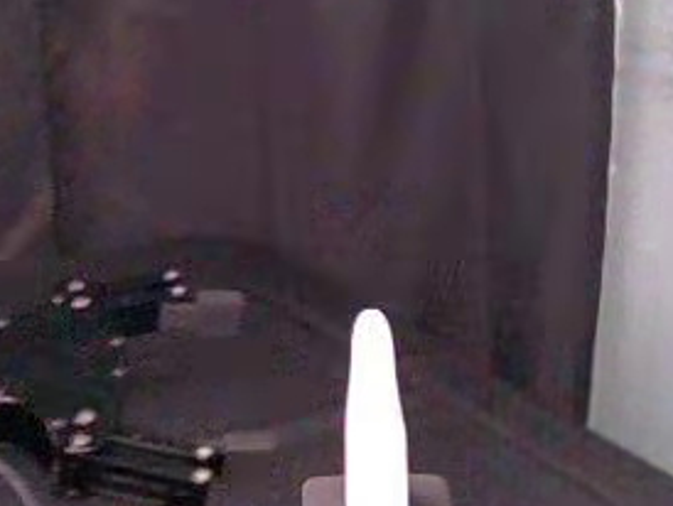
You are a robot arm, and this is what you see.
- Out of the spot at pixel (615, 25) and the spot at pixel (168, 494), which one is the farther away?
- The spot at pixel (615, 25)
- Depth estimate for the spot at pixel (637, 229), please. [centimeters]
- Roughly 88.8 cm
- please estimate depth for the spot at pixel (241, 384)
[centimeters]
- Roughly 61.2 cm
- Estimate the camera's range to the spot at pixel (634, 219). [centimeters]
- Roughly 88.9 cm
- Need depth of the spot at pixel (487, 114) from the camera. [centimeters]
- Roughly 87.5 cm
